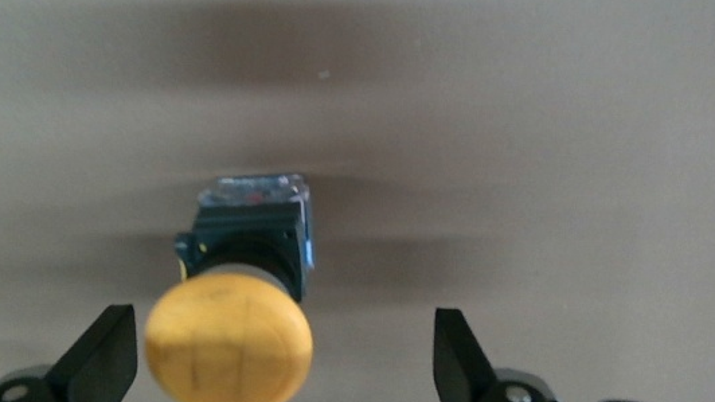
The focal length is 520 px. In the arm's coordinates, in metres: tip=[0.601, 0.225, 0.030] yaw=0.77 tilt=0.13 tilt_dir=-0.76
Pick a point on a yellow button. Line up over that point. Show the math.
Yellow button: pixel (227, 336)
Going straight down, the gripper lands at: (290, 323)
Error right in the image ≈ -0.012 m
Error up in the image ≈ 0.025 m (measured parallel to the ground, though from here the point appears below the landing spot)
Image right, in the arm's axes = (cos(yaw), sin(yaw)) = (cos(0.77), sin(0.77)) = (0.718, 0.696)
Image up, in the arm's axes = (-sin(yaw), cos(yaw)) = (-0.696, 0.718)
Move = error right × image right + error up × image up = -0.012 × (0.718, 0.696) + 0.025 × (-0.696, 0.718) = (-0.026, 0.010) m
Goal = tip + move = (0.601, 0.225) + (-0.026, 0.010) = (0.575, 0.235) m
Distance to move = √((-0.026)² + 0.010²) = 0.028 m
Already lined up (within 0.02 m)? 0.028 ≥ 0.02, so no
